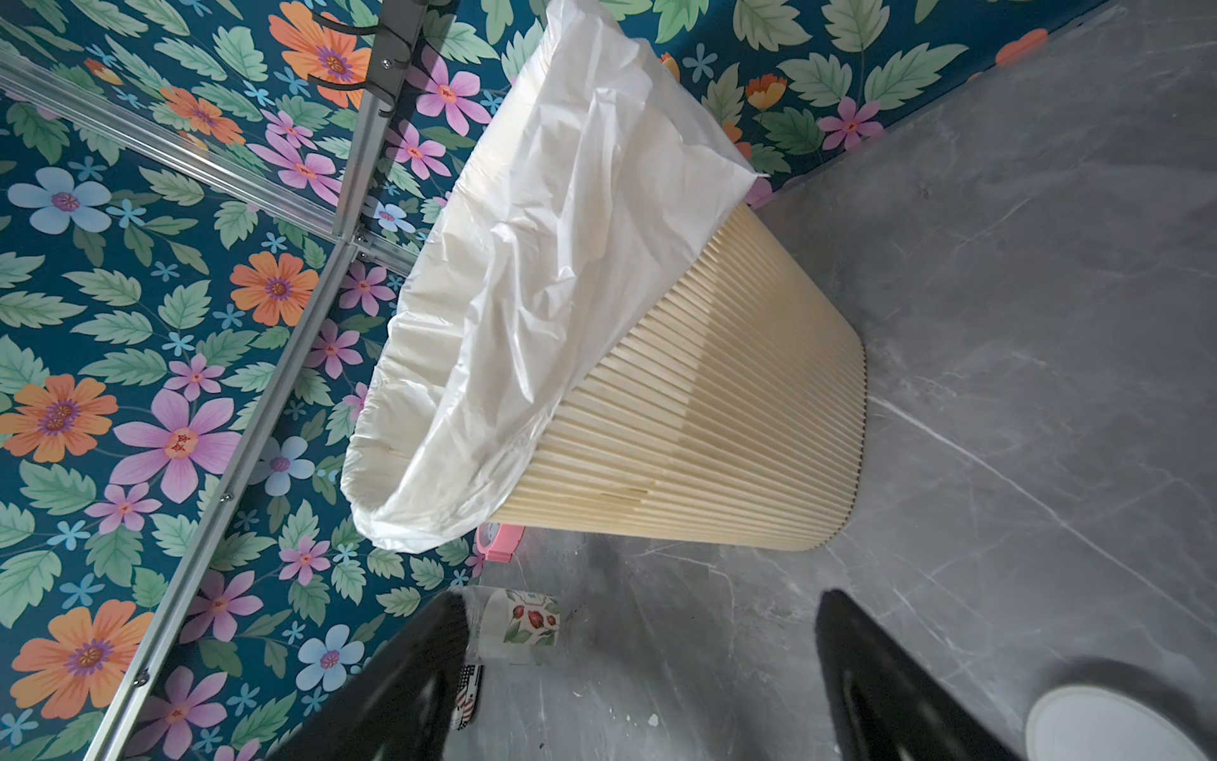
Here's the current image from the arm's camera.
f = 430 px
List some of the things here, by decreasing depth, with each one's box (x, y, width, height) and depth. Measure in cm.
1. clear plastic cup: [461, 585, 108, 80], 42.9 cm
2. beige ribbed trash can: [493, 205, 373, 345], 22.3 cm
3. white plastic bag: [341, 0, 415, 552], 14.7 cm

